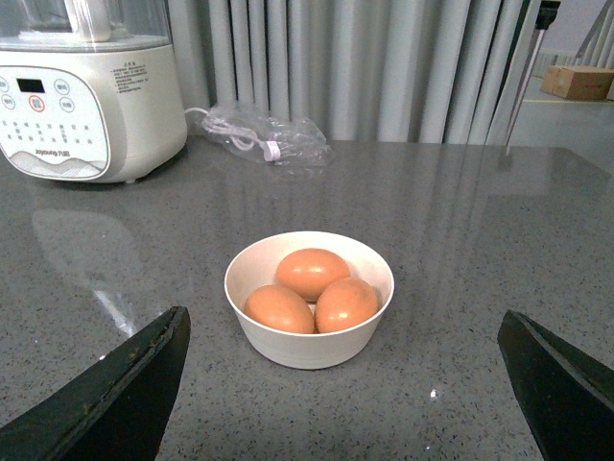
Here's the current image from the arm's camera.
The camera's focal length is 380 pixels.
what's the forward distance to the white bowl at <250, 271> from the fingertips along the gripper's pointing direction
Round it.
The along-axis distance from the fingertips to the white bowl works out to 7 inches.
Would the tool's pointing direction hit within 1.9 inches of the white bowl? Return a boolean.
False
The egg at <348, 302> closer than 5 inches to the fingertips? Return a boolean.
False
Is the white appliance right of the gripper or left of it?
Aligning the TCP with the white appliance requires a shift to the left.
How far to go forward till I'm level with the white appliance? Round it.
To be level with the white appliance, the gripper must still advance 14 inches.
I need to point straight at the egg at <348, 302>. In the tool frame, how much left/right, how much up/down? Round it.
To line the gripper up with the egg at <348, 302> in its own frame, it should move 1 inch right and 4 inches down.
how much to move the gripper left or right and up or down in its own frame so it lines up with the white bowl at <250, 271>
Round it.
To center the white bowl at <250, 271> on the tool axis, the gripper moves 2 inches left and 4 inches down.
